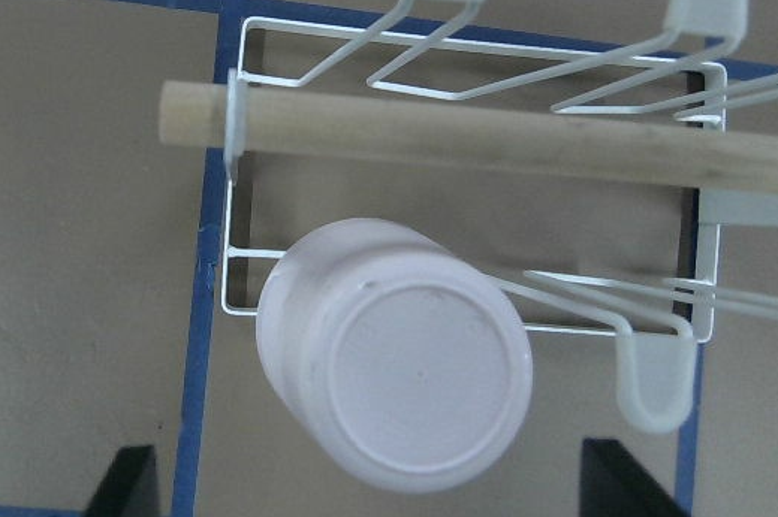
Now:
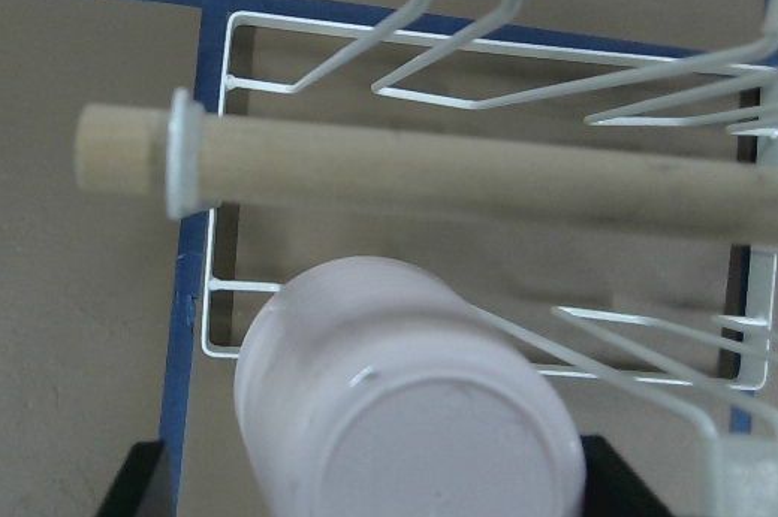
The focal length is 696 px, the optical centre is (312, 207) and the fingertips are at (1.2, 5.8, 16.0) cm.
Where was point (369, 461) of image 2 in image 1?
[370, 347]
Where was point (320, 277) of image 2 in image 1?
[327, 231]
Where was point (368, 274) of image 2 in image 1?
[366, 226]
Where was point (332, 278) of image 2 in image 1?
[338, 230]
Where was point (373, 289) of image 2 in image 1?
[370, 233]
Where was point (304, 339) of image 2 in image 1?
[318, 267]
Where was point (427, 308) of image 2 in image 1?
[411, 242]
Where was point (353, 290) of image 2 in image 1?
[355, 235]
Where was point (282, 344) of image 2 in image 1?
[299, 277]
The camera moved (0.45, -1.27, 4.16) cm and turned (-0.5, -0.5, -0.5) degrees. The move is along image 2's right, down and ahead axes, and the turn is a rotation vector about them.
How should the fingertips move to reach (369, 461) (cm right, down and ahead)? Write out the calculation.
Same point in image 1: (370, 347)
Lens distortion: small
Without the rotation = (370, 347) rotated by (0.5, 0.5, 0.5) degrees = (375, 341)
Parallax in y = 341 - 461 = -120 px
Pixels from centre = 341 - 207 = 134 px
Depth = (focal length * move down - pixels from centre * move ahead) / parallax = (696 * (-1.27) - 134 * 4.16) / (-120) = (-883.92 - 557.44) / (-120) = -1441.36 / (-120) = 12.0 cm
Right of the camera = (x - centre x) * depth / focal length = (369 - 312) * 12.0 / 696 = 1.0 cm
Down from the camera = (y - centre y) * depth / focal length = (461 - 207) * 12.0 / 696 = 4.4 cm
From the fingertips = (right, down, depth) - fingertips = (1.0, 4.4, 12.0) - (1.2, 5.8, 16.0) = (-0.2, -1.4, -4.0) cm
Between the fingers? no
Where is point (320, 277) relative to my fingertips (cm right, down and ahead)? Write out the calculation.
Same point in image 1: (327, 231)
Lens distortion: small
Without the rotation = (327, 231) rotated by (0.5, 0.5, 0.5) degrees = (333, 225)
Parallax in y = 225 - 277 = -52 px
Pixels from centre = 225 - 207 = 18 px
Depth = (focal length * move down - pixels from centre * move ahead) / parallax = (696 * (-1.27) - 18 * 4.16) / (-52) = (-883.92 - 74.88) / (-52) = -958.8 / (-52) = 18.4 cm
Right of the camera = (x - centre x) * depth / focal length = (320 - 312) * 18.4 / 696 = 0.2 cm
Down from the camera = (y - centre y) * depth / focal length = (277 - 207) * 18.4 / 696 = 1.9 cm
From the fingertips = (right, down, depth) - fingertips = (0.2, 1.9, 18.4) - (1.2, 5.8, 16.0) = (-1.0, -3.9, 2.4) cm
Between the fingers? no
